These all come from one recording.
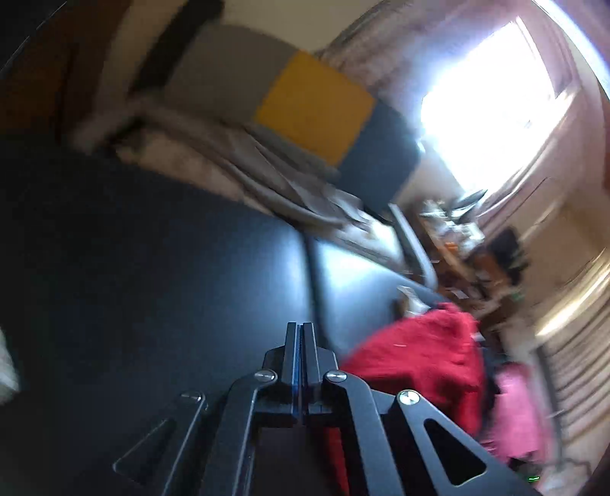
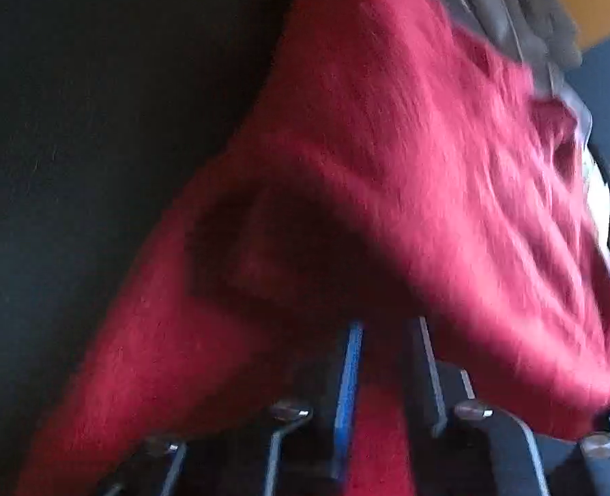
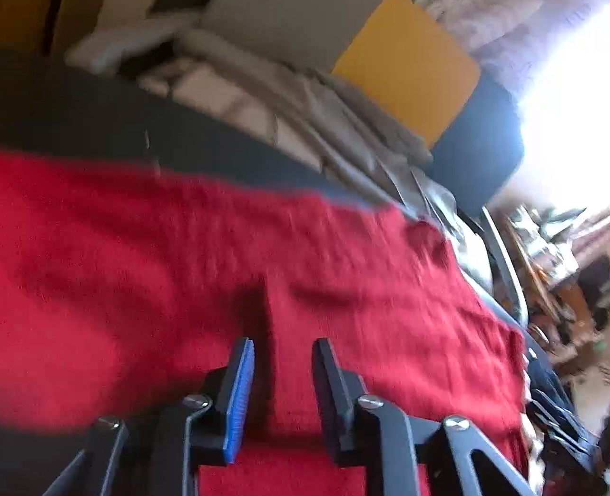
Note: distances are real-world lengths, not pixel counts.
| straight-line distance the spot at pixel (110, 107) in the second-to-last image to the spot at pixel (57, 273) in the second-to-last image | 51 mm |
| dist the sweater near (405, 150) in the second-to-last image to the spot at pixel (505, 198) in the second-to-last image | 104 mm |
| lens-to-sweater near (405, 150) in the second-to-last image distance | 121 mm |
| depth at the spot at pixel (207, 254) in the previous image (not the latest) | 119 mm |
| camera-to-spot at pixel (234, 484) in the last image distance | 116 mm |
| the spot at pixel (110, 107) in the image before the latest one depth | 112 mm |
